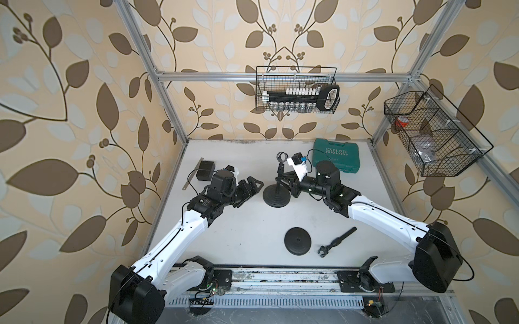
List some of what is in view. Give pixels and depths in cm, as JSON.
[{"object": "socket set rail black", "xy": [292, 99], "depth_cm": 86.0}, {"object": "small black box", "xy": [205, 167], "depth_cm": 106.1}]
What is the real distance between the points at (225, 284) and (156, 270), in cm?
40.8
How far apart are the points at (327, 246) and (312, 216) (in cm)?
14.5
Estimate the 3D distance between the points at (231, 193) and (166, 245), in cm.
22.6
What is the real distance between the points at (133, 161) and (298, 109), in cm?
72.9
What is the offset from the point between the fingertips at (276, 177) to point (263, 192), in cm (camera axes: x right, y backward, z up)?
-5.2, -5.4, -6.5
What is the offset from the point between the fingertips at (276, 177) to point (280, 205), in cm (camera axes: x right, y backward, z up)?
1.5, -0.7, -10.6
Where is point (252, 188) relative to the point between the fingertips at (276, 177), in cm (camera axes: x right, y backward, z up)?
-8.6, 6.0, -3.3
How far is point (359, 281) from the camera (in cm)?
73.1
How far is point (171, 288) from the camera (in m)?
0.49
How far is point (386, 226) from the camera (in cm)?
49.1
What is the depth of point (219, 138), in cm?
125.2
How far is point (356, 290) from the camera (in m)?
0.73
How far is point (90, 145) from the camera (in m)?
0.61
